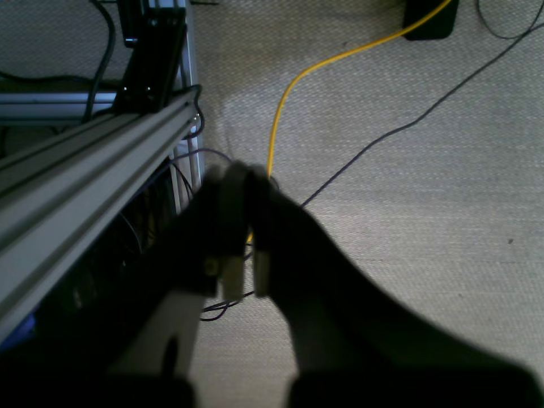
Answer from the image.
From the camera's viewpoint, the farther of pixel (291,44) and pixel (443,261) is pixel (443,261).
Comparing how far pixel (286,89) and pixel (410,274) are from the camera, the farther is pixel (410,274).
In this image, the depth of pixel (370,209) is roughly 26 inches.
